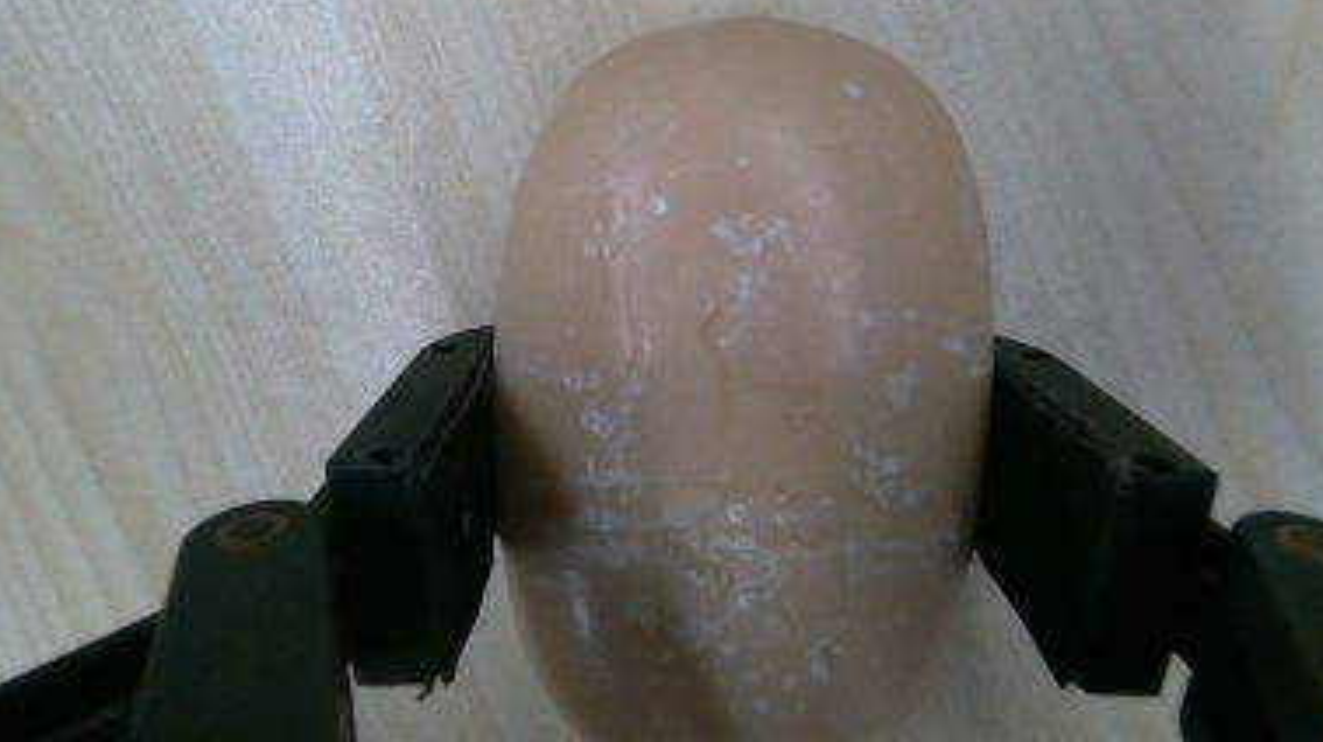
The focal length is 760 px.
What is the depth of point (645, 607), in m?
0.072
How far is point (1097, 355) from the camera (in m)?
0.107
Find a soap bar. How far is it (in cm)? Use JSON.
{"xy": [743, 337], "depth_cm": 6.8}
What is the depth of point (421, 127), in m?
0.103
